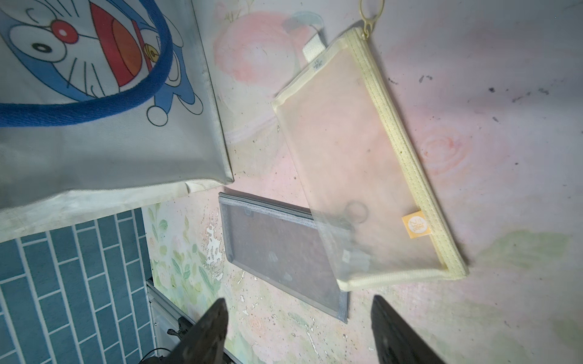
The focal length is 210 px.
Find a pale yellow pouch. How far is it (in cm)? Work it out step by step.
Pixel: (365, 183)
Endpoints: (309, 63), (404, 281)
Apparent size = sqrt((404 - 309)^2 + (281 - 63)^2) = 238 px
Actual size: about 23.1 cm
Depth = focal length * actual size / apparent size = 210 * 23.1 / 238 = 20.4 cm
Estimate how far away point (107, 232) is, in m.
0.54
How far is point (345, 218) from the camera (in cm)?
22.8
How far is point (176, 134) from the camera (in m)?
0.26
